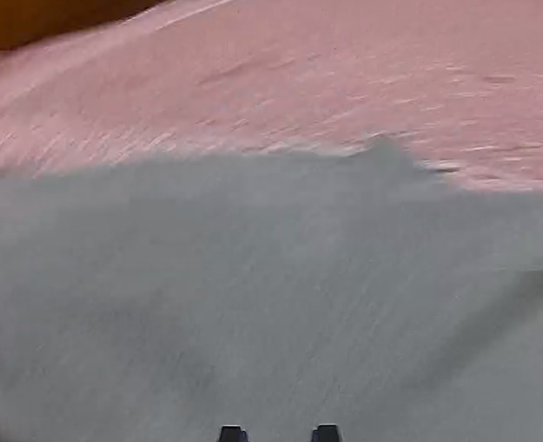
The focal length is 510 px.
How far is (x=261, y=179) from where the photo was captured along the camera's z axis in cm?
26.9

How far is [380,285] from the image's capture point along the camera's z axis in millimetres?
196

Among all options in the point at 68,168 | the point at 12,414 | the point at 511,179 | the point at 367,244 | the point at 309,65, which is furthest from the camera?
the point at 309,65

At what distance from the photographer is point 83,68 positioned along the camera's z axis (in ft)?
1.91

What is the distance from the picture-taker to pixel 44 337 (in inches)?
8.03

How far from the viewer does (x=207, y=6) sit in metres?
0.85

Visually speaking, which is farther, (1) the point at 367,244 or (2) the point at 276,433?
(1) the point at 367,244

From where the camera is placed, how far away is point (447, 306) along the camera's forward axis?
0.595 feet

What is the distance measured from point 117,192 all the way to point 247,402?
0.541 feet

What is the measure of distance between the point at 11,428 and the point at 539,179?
0.962ft

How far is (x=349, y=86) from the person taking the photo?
1.309 ft

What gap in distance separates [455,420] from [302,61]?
393 millimetres

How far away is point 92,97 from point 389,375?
0.42 meters

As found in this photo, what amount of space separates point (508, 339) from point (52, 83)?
0.56 m

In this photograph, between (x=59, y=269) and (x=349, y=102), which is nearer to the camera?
(x=59, y=269)

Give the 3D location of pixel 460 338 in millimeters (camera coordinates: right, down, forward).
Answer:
(68, 40, 169)

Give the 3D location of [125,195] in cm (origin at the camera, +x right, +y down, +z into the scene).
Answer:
(-8.2, -1.6, 27.9)

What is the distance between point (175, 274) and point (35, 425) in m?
0.09

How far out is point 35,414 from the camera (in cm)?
17.4

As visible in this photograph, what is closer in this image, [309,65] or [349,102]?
[349,102]

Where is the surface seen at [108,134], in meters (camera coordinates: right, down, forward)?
(-0.128, -0.071, 0.385)

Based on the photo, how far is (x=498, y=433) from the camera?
0.446 ft

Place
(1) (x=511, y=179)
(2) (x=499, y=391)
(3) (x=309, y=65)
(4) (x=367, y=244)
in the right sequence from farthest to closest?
1. (3) (x=309, y=65)
2. (1) (x=511, y=179)
3. (4) (x=367, y=244)
4. (2) (x=499, y=391)
